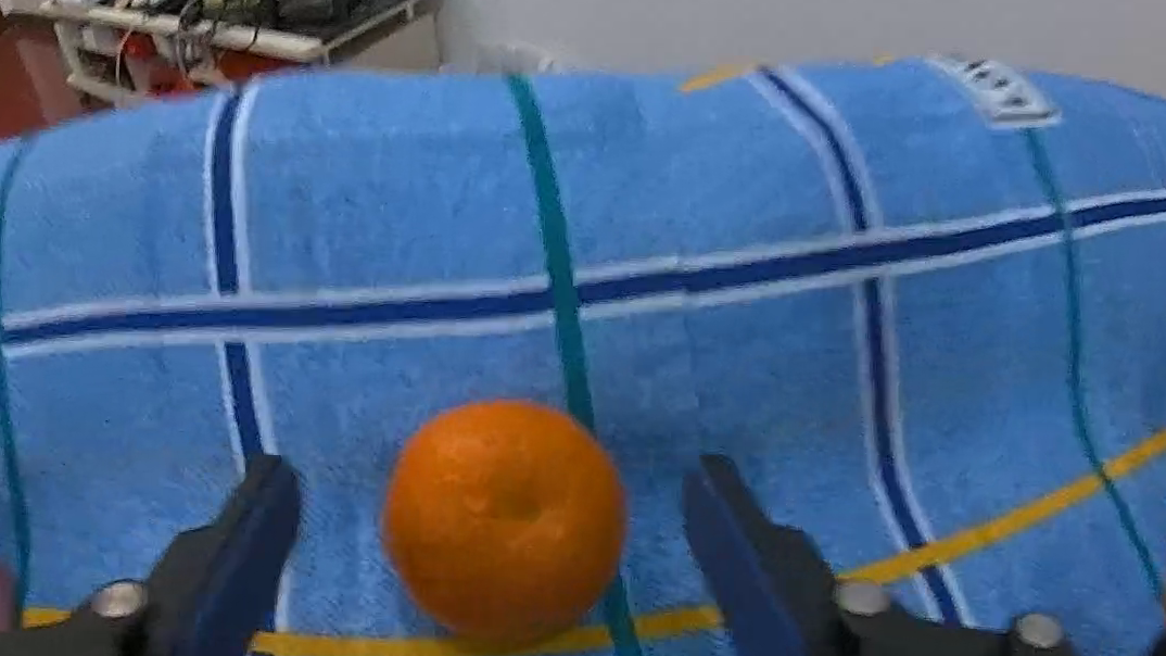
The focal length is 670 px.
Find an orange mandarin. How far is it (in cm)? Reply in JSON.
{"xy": [504, 519], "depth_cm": 11.8}
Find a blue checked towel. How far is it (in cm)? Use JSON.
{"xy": [401, 226], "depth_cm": 15.8}
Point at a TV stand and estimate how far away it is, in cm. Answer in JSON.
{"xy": [288, 42], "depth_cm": 114.9}
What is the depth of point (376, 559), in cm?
14.4
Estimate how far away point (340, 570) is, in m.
0.14
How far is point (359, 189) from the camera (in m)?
0.16
